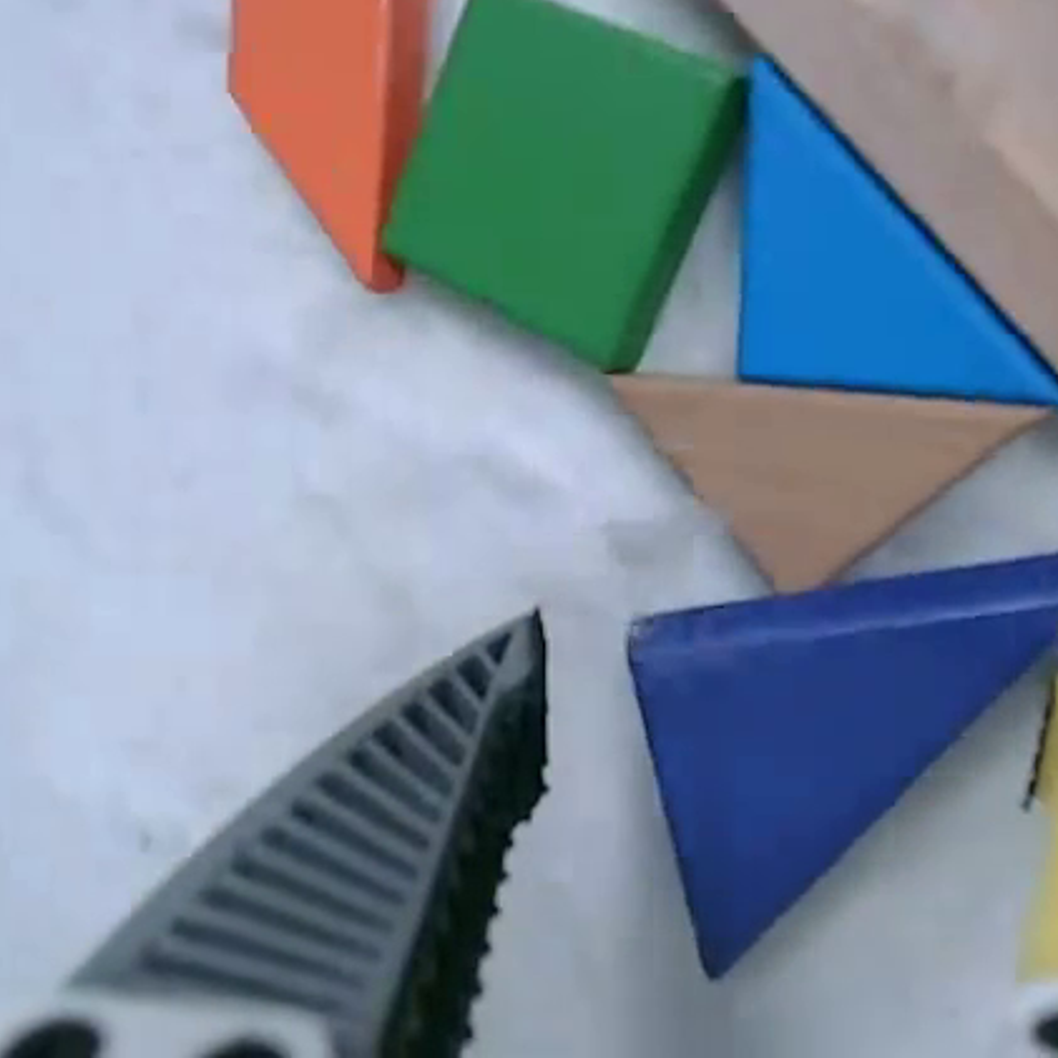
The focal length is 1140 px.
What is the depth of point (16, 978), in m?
0.20
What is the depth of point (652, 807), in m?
0.14
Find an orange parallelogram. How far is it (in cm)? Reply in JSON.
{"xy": [325, 56], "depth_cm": 13.7}
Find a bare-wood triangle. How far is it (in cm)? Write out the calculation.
Position in the image: (815, 468)
Endpoints: (812, 584), (831, 389)
Size in the image = sqrt((831 - 812)^2 + (584 - 389)^2) = 196 px
Actual size ≈ 2.1 cm
Depth = focal length * actual size / size in the image = 1140 * 2.1 / 196 = 12.2 cm
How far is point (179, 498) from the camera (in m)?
0.17
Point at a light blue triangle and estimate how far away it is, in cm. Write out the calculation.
Position in the image: (865, 267)
Endpoints: (748, 381), (921, 224)
Size in the image = sqrt((921 - 748)^2 + (381 - 224)^2) = 234 px
Actual size ≈ 2.3 cm
Depth = focal length * actual size / size in the image = 1140 * 2.3 / 234 = 11.2 cm
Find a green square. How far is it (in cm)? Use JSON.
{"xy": [566, 164], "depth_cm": 12.5}
